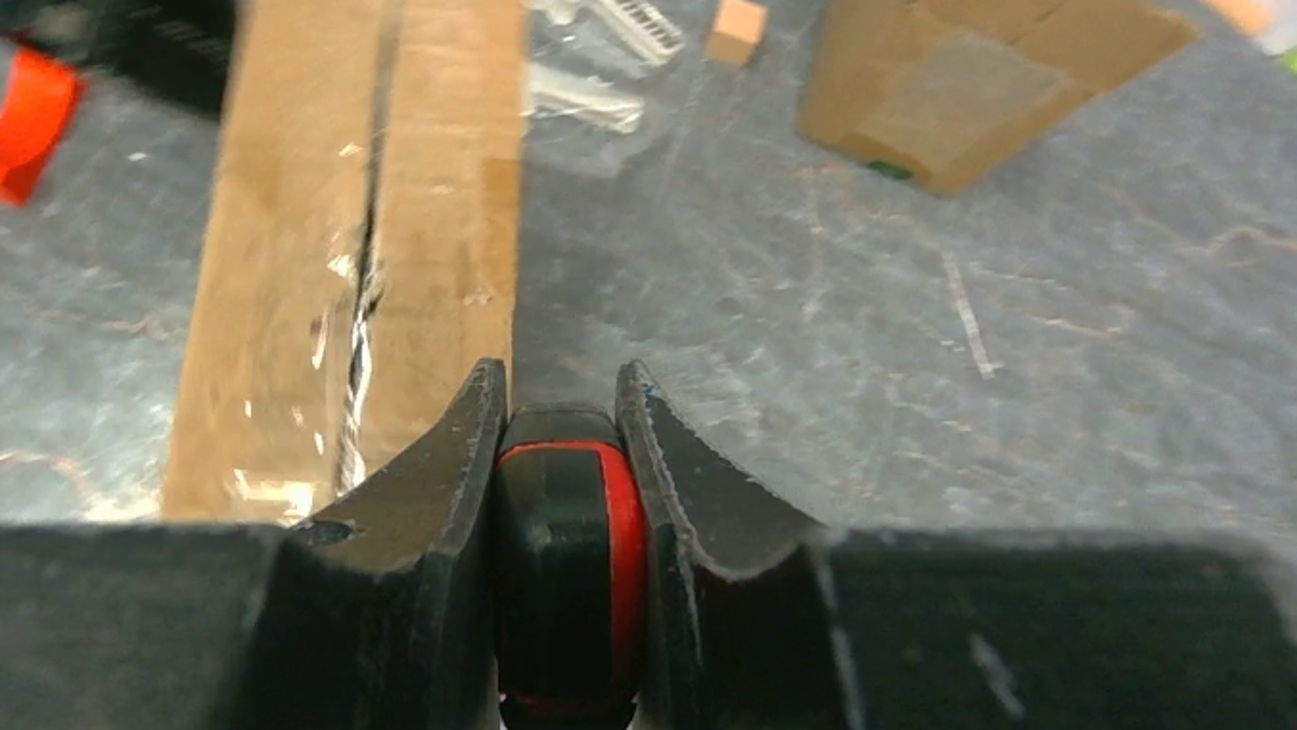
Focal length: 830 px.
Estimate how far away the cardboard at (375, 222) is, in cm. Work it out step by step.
Real size ≈ 7.0 cm
Opposite edges: (215, 196), (513, 246)
Size in pixels = √((513 − 215)² + (246 − 196)²) = 302 px
Distance from the camera = focal length × real size ÷ size in pixels = 830 × 7.0 ÷ 302 = 19.2 cm
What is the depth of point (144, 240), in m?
0.371
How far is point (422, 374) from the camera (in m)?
0.185
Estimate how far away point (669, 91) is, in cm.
44.2
